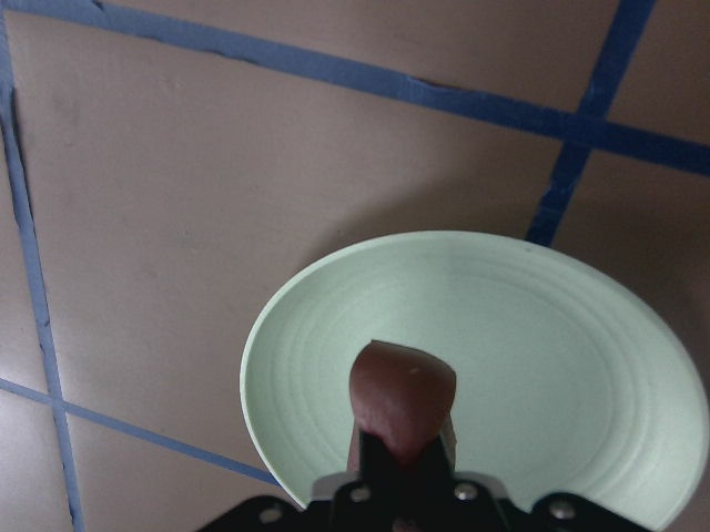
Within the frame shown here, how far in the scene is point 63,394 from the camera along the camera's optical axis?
0.321 meters

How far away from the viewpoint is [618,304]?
18.5 cm

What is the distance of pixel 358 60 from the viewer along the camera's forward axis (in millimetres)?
185

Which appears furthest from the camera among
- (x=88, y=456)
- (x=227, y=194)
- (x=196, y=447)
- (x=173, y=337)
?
(x=88, y=456)

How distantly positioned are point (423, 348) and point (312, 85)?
123mm

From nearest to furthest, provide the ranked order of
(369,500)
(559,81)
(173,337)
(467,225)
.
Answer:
(369,500), (559,81), (467,225), (173,337)

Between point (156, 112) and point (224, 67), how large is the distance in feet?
0.126

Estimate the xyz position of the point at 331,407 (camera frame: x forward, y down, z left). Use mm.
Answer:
(264, 73, 15)

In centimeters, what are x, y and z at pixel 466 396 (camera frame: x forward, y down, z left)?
(24.1, 6.2, -5.0)

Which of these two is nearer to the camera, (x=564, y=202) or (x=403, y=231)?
(x=564, y=202)

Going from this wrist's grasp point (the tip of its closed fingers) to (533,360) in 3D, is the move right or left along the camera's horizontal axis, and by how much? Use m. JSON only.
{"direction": "right", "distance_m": 0.064}

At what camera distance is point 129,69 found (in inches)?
8.20

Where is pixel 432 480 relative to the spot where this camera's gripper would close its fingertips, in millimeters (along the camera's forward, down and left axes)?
(-39, -7, -5)

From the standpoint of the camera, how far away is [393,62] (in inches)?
7.17

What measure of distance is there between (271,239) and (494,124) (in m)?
0.107

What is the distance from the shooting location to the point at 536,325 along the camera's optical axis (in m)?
0.215

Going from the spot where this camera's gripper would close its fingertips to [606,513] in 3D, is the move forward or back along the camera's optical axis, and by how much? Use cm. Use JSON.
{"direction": "back", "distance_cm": 5.6}

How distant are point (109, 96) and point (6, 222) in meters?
0.104

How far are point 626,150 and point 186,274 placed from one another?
0.646 feet

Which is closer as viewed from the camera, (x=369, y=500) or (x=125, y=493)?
(x=369, y=500)

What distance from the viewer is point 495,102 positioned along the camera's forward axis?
180mm

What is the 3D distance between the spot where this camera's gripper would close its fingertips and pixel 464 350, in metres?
0.080

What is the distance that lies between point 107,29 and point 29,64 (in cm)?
4.5

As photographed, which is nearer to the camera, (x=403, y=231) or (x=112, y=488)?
(x=403, y=231)

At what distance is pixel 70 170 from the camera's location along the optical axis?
239mm

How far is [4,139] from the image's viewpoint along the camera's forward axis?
24.0cm

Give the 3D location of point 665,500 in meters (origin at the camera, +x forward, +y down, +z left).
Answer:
(0.217, 0.100, -0.130)
